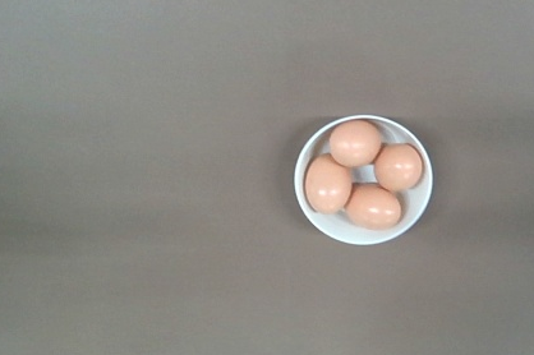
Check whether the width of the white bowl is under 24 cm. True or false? true
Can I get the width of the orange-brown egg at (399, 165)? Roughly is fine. 4 cm
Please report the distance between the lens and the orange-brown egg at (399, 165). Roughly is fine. 43 cm
